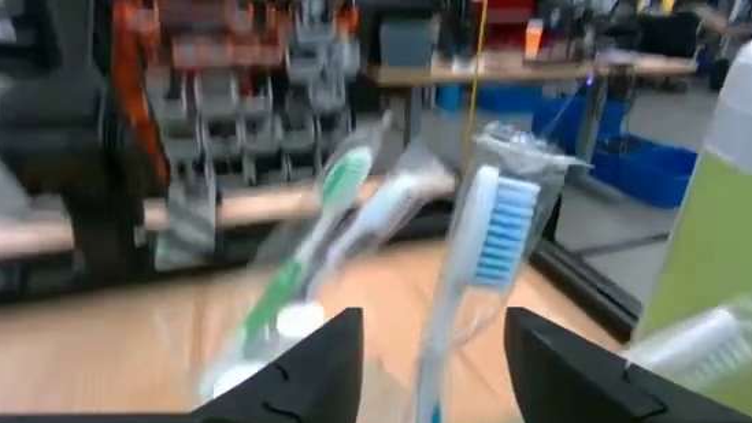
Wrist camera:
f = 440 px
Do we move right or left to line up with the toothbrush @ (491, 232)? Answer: Right.
